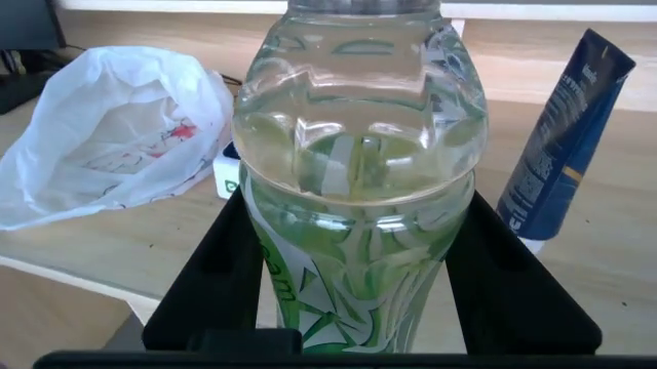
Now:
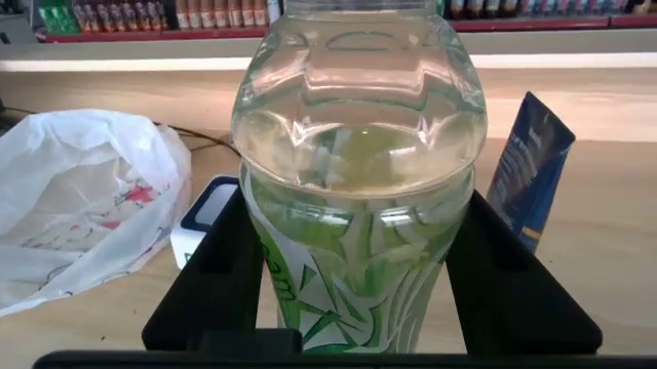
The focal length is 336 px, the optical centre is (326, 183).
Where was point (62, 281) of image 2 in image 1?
[116, 194]
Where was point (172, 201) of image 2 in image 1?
[215, 138]
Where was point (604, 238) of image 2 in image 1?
[647, 203]
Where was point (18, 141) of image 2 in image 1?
[79, 74]
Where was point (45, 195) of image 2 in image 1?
[101, 126]
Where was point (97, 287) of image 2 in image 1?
[145, 205]
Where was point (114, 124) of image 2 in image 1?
[164, 63]
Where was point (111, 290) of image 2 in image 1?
[158, 209]
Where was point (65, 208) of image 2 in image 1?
[117, 139]
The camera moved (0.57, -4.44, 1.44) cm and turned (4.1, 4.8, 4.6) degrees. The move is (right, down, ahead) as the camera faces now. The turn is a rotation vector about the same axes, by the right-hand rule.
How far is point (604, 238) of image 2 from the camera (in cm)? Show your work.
In image 1: (647, 203)
Lens distortion: small
Corrected for the turn = (647, 203) rotated by (-4.1, -4.8, -4.6) degrees = (600, 202)
Parallax in y = 202 − 238 = -36 px
Pixels from centre = 202 − 183 = 19 px
Depth = (focal length × move down − pixels from centre × move ahead) / parallax = (336 × (-4.44) − 19 × 1.44) / (-36) = (-1491.84 − 27.36) / (-36) = -1519.2 / (-36) = 42.2 cm
